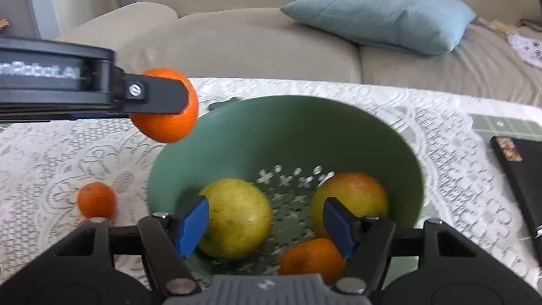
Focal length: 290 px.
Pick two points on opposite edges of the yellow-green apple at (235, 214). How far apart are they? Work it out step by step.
Actual span ≈ 6.2 cm
Edge pixels: (235, 178), (235, 260)
Apparent span = 260 - 178 = 82 px
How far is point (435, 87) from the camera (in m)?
0.49
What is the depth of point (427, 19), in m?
0.50
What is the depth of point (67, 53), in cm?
6.8
